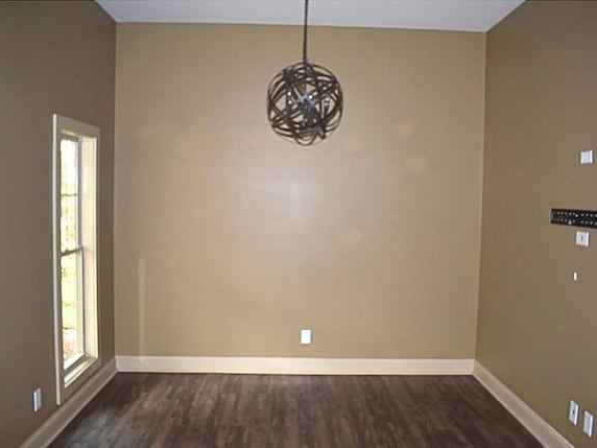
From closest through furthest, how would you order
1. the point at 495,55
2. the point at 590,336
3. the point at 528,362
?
the point at 590,336 < the point at 528,362 < the point at 495,55

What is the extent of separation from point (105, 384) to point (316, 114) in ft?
9.61

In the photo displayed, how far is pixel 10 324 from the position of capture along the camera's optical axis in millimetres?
2525

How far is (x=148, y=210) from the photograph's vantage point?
13.4 feet

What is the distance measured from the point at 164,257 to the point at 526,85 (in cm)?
318

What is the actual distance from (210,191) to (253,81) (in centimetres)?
101

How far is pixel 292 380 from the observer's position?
4.04 meters

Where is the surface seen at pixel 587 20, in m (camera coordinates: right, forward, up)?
(1.64, 2.69, 1.16)

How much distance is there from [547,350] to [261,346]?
2258mm

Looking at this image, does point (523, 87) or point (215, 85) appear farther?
point (215, 85)

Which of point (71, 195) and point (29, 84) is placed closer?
point (29, 84)

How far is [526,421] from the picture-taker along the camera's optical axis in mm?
3291

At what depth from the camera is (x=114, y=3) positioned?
3.65 metres

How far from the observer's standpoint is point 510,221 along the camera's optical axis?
3.63 metres

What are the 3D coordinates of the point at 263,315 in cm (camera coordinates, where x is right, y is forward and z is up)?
(-31, 417, -81)

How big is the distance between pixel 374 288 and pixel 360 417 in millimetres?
1150

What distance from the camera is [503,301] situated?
12.2 ft

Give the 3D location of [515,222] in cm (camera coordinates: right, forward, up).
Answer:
(163, 356, 1)

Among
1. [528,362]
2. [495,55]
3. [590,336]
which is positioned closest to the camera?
[590,336]

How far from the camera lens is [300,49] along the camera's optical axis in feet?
13.3

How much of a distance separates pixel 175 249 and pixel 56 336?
4.26ft

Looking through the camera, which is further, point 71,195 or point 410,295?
point 410,295

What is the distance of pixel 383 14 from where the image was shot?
375cm
